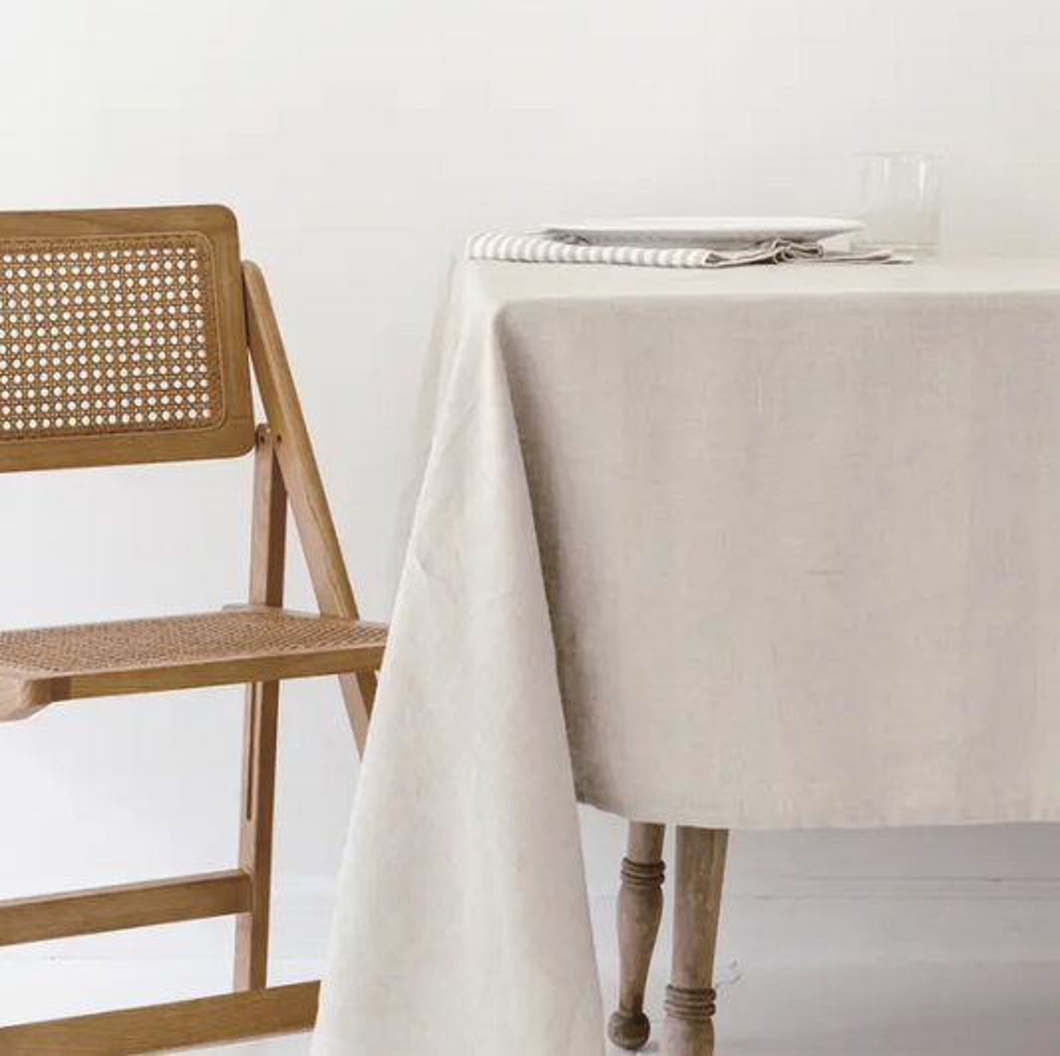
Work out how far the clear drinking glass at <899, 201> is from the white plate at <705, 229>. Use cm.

33.3cm

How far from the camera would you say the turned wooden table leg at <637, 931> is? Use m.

2.505m

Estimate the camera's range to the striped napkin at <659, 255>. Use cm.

222.3cm

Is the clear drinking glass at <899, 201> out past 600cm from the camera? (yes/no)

no

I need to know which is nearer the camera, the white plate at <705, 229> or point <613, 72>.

the white plate at <705, 229>

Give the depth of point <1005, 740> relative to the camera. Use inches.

78.6in

